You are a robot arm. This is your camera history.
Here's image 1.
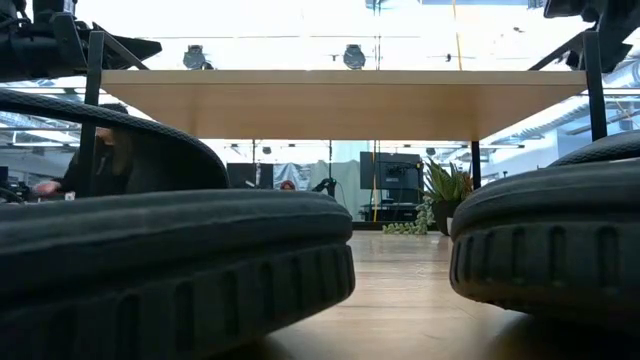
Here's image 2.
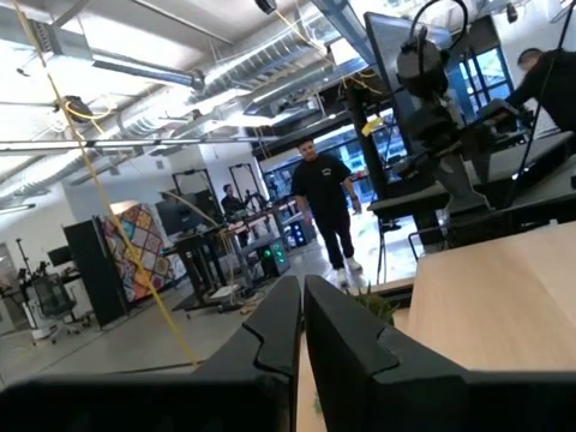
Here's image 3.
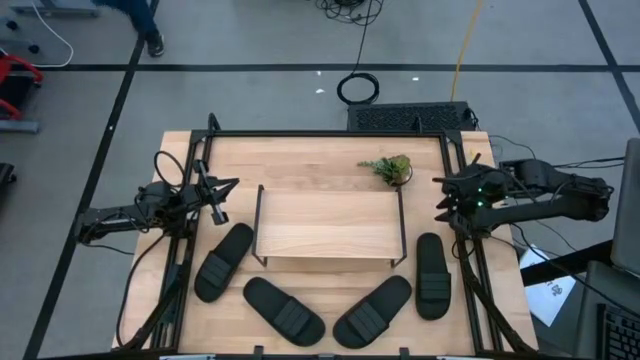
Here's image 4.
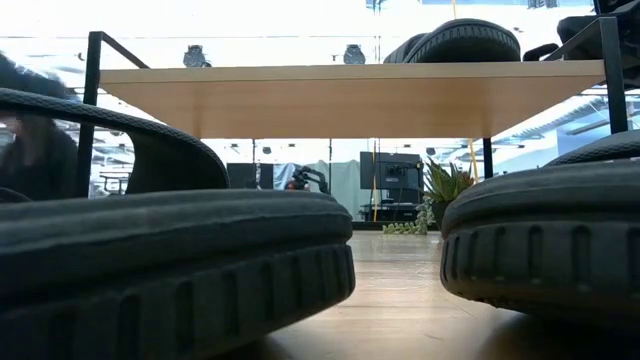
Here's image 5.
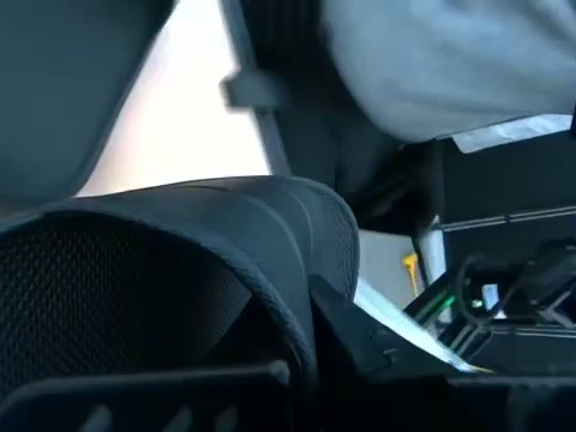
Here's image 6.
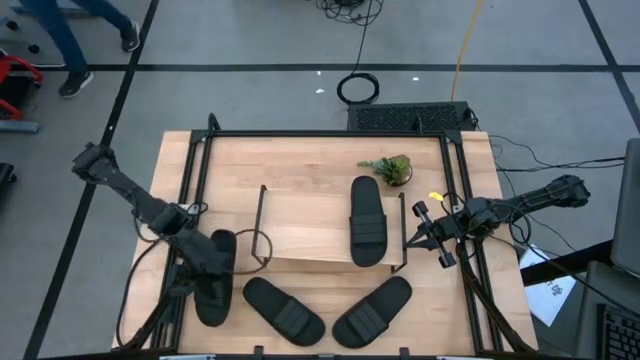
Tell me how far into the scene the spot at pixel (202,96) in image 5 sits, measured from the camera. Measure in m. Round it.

From the lens, the spot at pixel (202,96) in image 5 is about 0.3 meters away.

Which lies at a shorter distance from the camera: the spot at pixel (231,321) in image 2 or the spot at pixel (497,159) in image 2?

Depth-wise, of the spot at pixel (231,321) in image 2 and the spot at pixel (497,159) in image 2, the nearer is the spot at pixel (497,159) in image 2.

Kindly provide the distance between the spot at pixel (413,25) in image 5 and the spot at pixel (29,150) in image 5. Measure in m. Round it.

The spot at pixel (29,150) in image 5 lies at a distance from the spot at pixel (413,25) in image 5 of about 0.6 meters.

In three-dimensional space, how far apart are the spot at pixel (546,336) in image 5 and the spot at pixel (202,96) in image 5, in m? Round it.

The distance of the spot at pixel (546,336) in image 5 from the spot at pixel (202,96) in image 5 is about 0.5 meters.

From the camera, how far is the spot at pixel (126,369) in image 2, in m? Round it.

The z-distance from the camera to the spot at pixel (126,369) in image 2 is 3.5 meters.

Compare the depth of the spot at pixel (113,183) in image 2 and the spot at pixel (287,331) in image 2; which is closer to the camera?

Of the spot at pixel (113,183) in image 2 and the spot at pixel (287,331) in image 2, the shallower in depth is the spot at pixel (287,331) in image 2.

